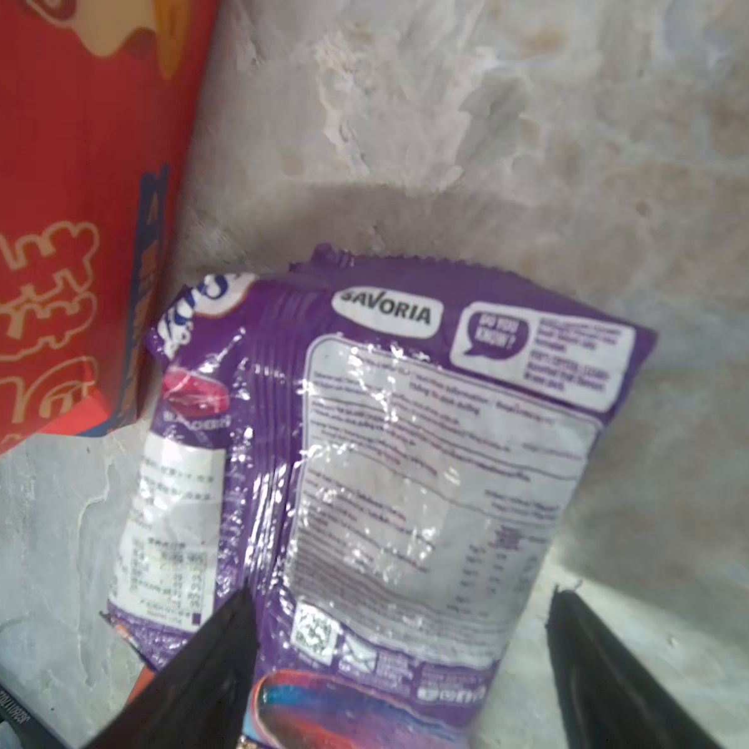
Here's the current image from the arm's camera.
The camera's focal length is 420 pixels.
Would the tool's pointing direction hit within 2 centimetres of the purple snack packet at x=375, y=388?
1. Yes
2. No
2. No
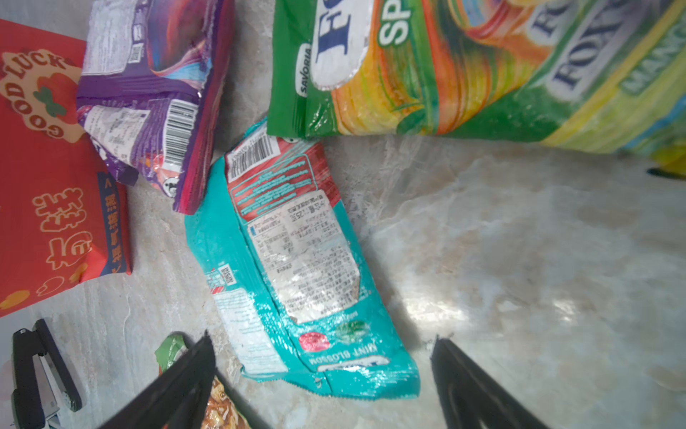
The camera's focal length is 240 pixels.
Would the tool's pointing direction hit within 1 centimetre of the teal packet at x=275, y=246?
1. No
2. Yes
1. No
